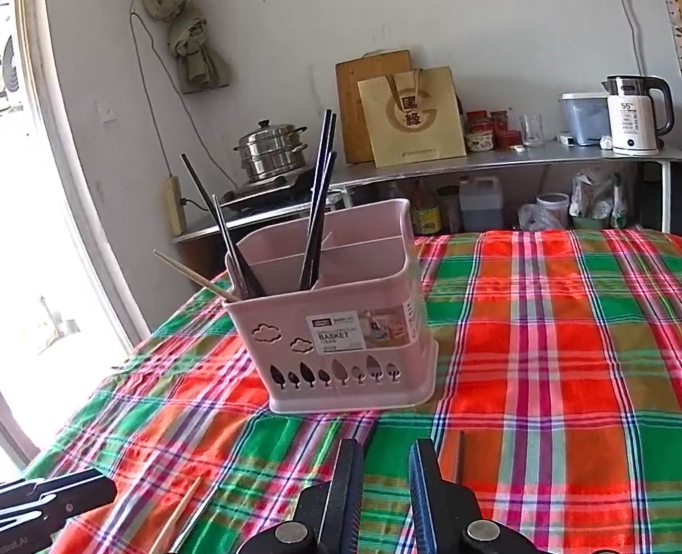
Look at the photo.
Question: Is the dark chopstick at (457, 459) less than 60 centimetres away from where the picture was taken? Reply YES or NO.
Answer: YES

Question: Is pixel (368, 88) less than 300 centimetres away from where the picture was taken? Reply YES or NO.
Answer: YES

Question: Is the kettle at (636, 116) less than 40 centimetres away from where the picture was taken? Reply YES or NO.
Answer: NO

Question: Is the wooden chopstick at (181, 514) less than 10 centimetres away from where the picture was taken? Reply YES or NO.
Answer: NO

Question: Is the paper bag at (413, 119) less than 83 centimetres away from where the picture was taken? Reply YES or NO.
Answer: NO

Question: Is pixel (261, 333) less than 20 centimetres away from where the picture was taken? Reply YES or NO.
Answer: NO

